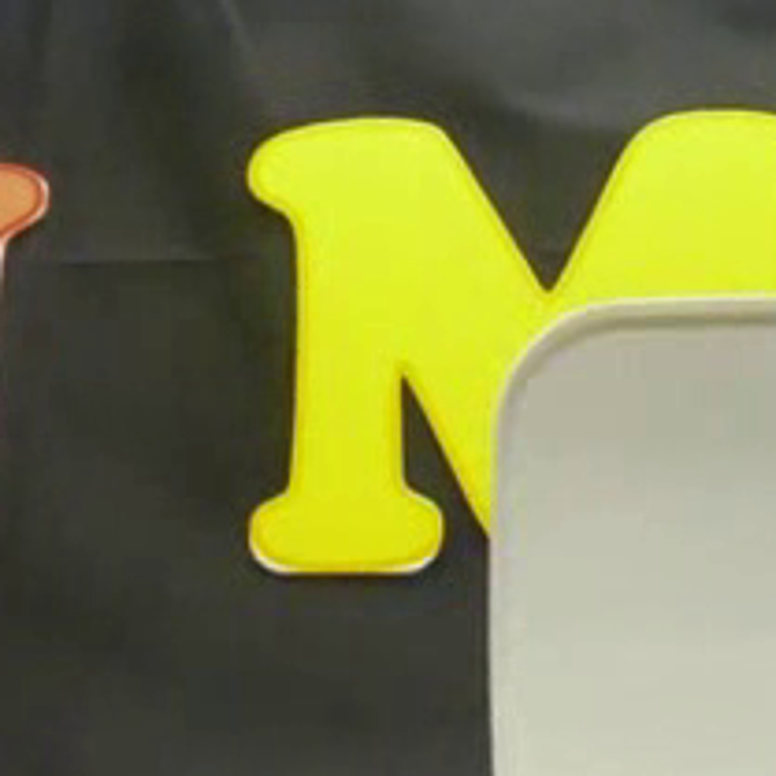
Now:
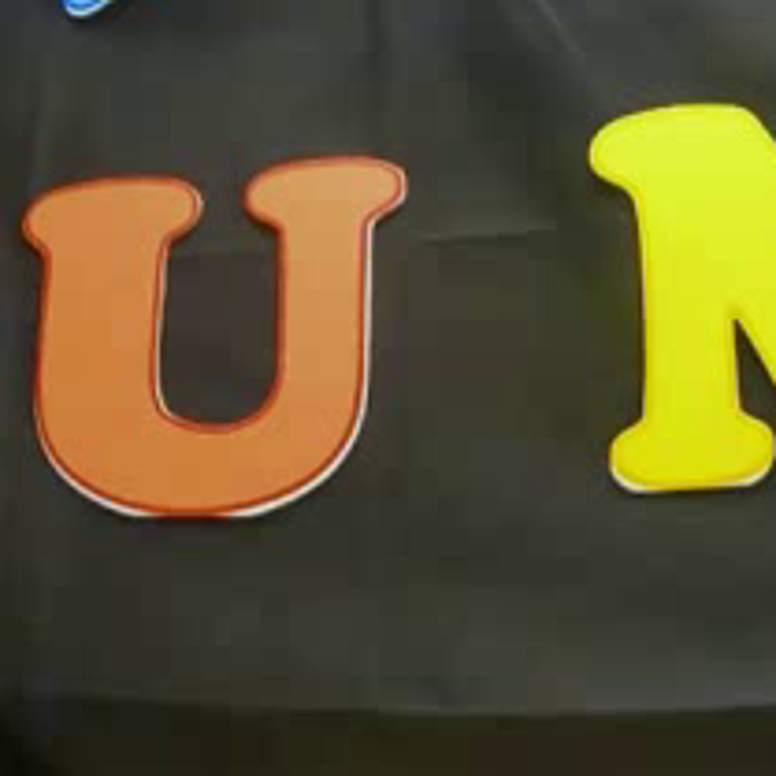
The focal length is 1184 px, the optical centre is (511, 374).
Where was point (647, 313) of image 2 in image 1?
[301, 362]
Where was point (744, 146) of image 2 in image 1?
[431, 170]
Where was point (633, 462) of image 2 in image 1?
[273, 536]
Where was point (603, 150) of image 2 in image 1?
[266, 167]
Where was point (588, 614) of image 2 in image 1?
[218, 707]
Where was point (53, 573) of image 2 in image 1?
out of view
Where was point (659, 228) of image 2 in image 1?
[321, 262]
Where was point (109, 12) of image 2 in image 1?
out of view
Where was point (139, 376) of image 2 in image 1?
out of view
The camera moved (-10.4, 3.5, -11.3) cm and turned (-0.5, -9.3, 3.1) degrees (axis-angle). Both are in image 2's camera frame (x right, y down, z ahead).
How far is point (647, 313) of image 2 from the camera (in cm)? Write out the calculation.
Same point in image 1: (301, 362)
Lens distortion: too large to triangulate
Depth ~ 79.0 cm
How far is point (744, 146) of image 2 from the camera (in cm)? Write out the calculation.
Same point in image 1: (431, 170)
Lens distortion: too large to triangulate
Depth ~ 79.6 cm
